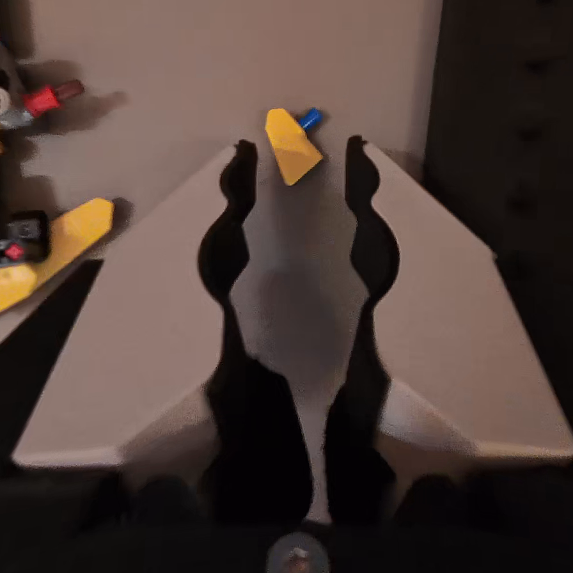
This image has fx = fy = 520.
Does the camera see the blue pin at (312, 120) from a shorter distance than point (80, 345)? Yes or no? No
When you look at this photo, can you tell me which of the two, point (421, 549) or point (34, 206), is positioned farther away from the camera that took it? Point (34, 206)
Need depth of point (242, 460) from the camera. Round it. 18 centimeters
